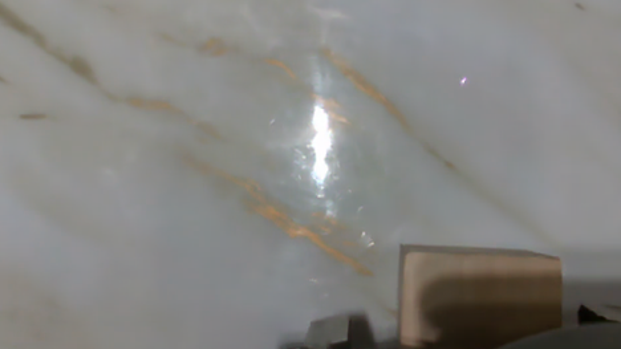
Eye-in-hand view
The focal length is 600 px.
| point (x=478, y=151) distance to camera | 9 in |
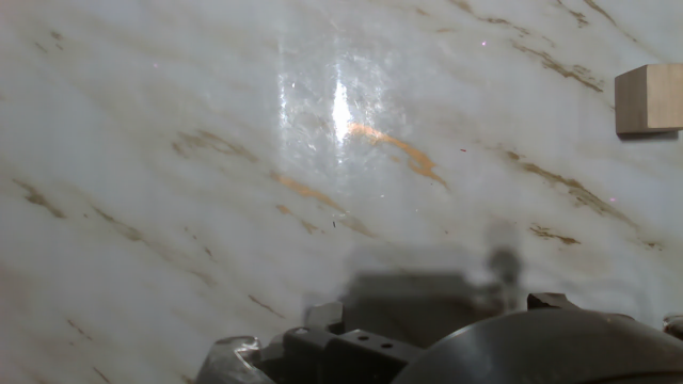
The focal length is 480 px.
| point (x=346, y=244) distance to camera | 17 in |
